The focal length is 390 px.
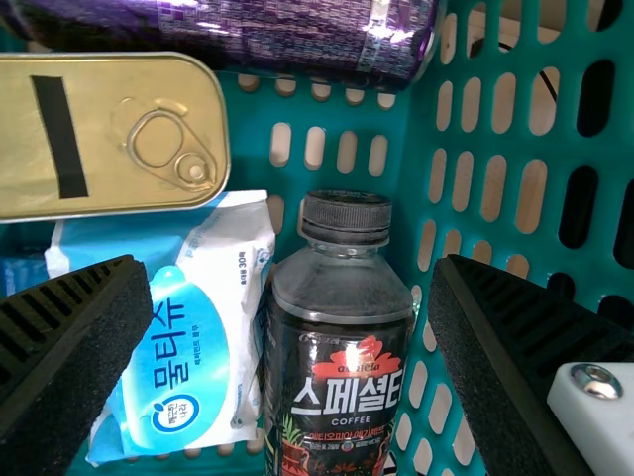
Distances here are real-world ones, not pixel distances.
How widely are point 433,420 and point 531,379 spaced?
13.0 cm

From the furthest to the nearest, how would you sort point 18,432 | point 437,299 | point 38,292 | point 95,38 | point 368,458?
point 368,458 → point 95,38 → point 437,299 → point 38,292 → point 18,432

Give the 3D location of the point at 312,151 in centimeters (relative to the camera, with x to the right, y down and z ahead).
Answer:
(-0.2, -4.3, 20.6)

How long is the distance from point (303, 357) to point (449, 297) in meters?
0.081

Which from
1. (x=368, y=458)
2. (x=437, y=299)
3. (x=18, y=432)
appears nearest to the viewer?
(x=18, y=432)

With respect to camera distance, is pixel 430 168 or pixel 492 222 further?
pixel 430 168

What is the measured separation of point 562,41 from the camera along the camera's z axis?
125 millimetres

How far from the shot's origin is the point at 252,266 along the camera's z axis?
0.567 ft

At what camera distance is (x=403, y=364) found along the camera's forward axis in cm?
17.5

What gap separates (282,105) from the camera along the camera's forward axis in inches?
7.75

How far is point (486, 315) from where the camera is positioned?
0.087m

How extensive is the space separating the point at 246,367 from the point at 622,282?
0.479ft

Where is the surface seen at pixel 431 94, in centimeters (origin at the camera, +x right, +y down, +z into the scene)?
(5.7, -6.8, 19.0)

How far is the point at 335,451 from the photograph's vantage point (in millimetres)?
174

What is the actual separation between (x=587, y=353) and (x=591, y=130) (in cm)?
7.6

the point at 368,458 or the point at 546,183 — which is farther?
the point at 368,458

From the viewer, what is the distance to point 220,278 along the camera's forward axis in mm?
165

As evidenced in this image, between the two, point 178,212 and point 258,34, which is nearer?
point 258,34

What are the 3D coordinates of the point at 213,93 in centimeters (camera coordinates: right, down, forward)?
(-3.8, -5.1, 14.2)

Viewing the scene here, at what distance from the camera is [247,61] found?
14.8 centimetres

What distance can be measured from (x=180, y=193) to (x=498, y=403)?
126mm

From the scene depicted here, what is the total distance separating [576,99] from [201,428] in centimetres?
19.3

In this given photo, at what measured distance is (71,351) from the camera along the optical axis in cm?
7.6
